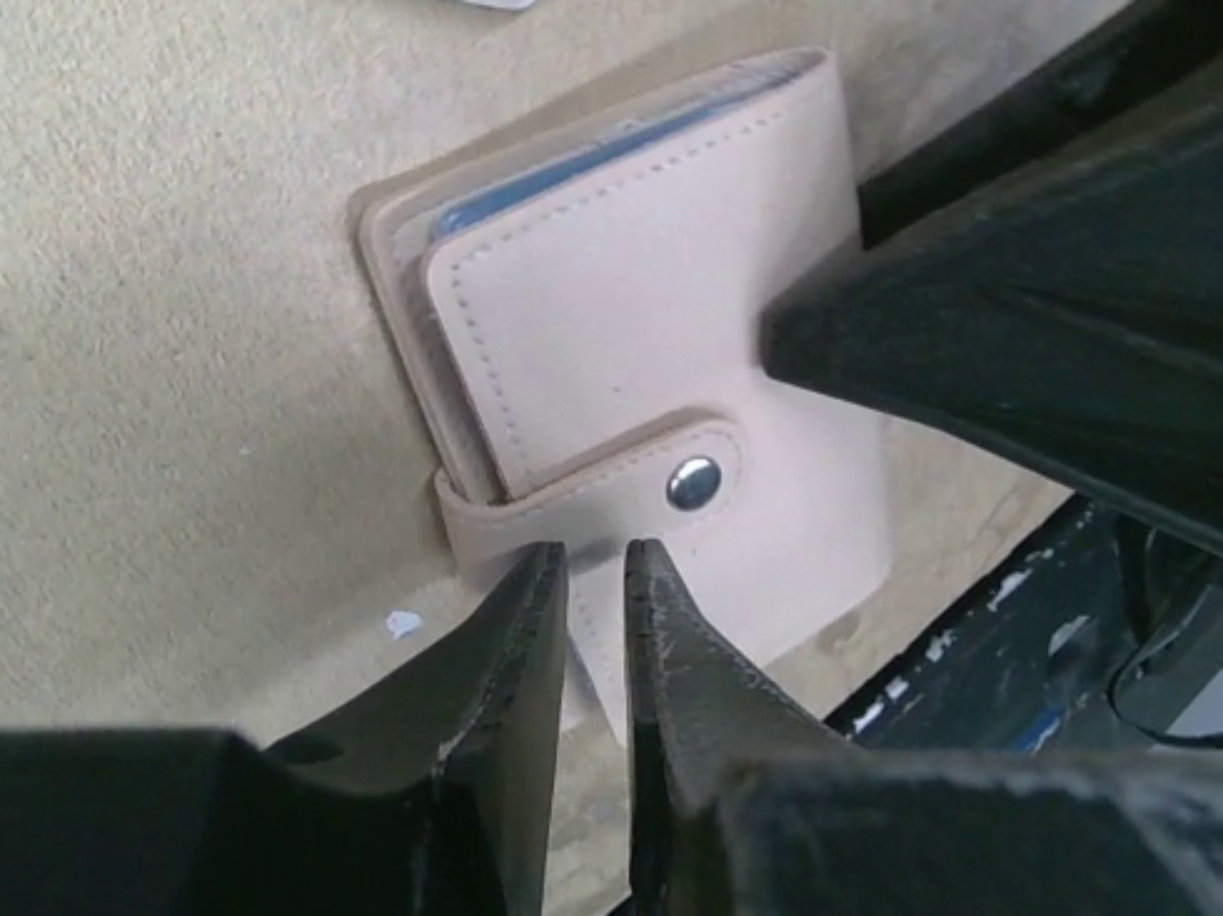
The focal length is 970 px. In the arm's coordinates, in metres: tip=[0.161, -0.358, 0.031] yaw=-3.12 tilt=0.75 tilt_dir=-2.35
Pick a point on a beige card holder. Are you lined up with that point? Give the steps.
Beige card holder: at (577, 325)
Going straight down, the gripper lands at: (581, 550)
Gap right in the picture ≈ 0.000 m
Gap up in the picture ≈ 0.036 m
Picture right, in the arm's axes = (cos(yaw), sin(yaw)) = (cos(-3.12), sin(-3.12)) = (-1.000, -0.022)
Picture up, in the arm's axes = (-sin(yaw), cos(yaw)) = (0.022, -1.000)
Move = gap right · picture right + gap up · picture up = 0.000 · (-1.000, -0.022) + 0.036 · (0.022, -1.000) = (0.001, -0.036) m
Target = tip + move = (0.161, -0.358) + (0.001, -0.036) = (0.162, -0.394) m
Length of the move = √(0.001² + (-0.036)²) = 0.036 m
Lined up (within 0.02 m)? 0.036 ≥ 0.02, so no
